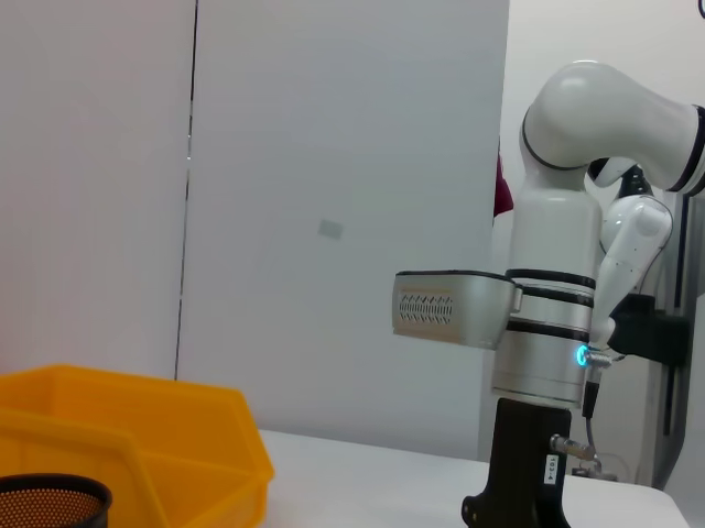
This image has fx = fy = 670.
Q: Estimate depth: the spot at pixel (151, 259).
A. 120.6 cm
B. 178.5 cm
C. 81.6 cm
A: C.
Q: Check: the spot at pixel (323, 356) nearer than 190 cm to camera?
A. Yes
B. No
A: A.
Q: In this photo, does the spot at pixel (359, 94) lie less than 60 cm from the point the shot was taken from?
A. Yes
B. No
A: B.
